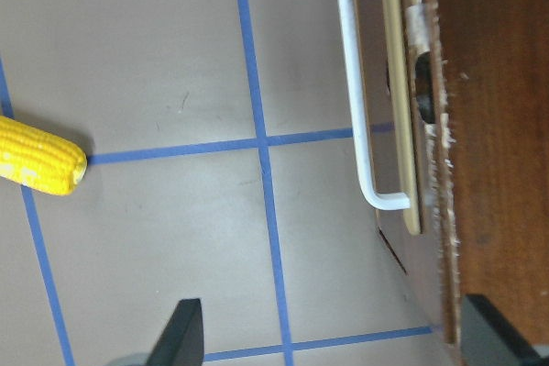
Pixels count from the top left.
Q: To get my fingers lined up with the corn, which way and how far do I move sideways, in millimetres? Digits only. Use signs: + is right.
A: -242
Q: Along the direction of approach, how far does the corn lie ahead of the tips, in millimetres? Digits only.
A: 223
